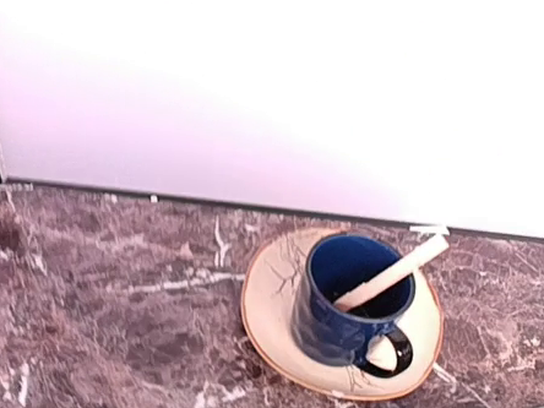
Question: From where this photo was taken, how far away is pixel (289,130), in millimetres? A rough figure will do. Leave out the unit.
Answer: 462

Question: How far from the camera would you say pixel (268,129) is, in millimetres? A rough figure will do. Leave out the unit.
Answer: 460

Question: How do pixel (382,238) and pixel (513,395) compare, which is closer to the camera?
Answer: pixel (513,395)

Question: Is pixel (257,25) less than 160 mm out from the lens? (Y/N)
Answer: N

